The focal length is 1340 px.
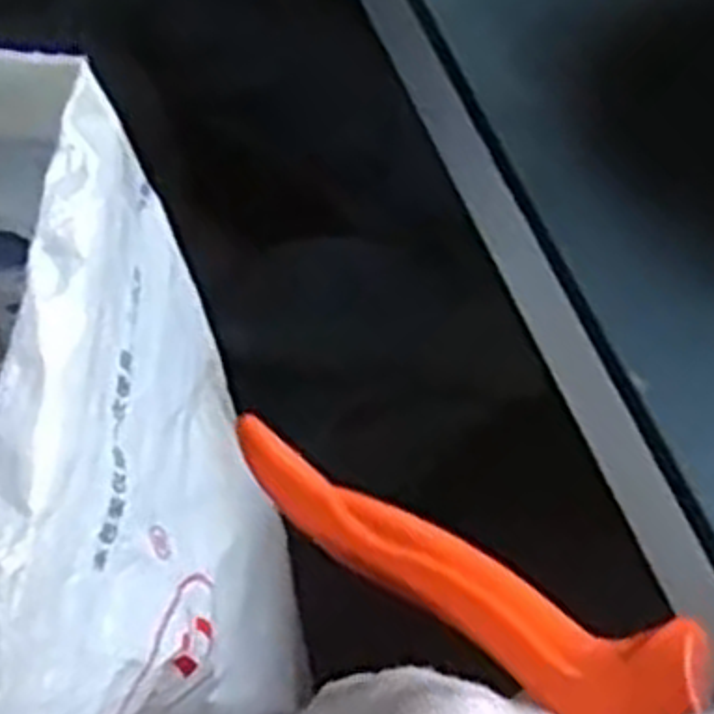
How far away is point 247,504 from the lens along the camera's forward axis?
1.560 ft

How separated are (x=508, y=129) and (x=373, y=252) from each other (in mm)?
503

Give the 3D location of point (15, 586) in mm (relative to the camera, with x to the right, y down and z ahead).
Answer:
(-89, 60, 357)

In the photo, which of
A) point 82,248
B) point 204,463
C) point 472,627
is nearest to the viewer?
point 472,627

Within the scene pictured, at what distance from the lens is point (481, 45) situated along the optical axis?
48.1 centimetres

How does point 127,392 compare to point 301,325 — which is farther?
point 301,325

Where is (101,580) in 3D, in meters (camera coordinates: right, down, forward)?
(-0.073, 0.064, 0.388)

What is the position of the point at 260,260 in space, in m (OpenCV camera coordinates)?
(-0.072, -0.072, 1.006)

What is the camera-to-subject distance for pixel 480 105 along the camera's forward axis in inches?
18.04

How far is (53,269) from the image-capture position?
381 mm

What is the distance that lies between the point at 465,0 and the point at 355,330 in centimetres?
46.2

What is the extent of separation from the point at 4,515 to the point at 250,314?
2.080ft

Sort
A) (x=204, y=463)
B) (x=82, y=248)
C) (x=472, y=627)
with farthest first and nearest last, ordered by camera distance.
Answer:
(x=204, y=463) > (x=82, y=248) > (x=472, y=627)

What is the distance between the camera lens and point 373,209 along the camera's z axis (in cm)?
102.2

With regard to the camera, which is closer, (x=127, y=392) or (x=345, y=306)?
(x=127, y=392)

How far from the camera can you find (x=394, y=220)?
1.020m

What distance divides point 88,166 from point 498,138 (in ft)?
0.450

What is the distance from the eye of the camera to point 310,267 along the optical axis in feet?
3.205

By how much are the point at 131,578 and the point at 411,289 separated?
1.842ft

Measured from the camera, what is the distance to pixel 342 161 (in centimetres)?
102.3

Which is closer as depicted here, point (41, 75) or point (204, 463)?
point (41, 75)

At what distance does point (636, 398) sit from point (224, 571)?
0.149 metres

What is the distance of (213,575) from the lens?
0.440m
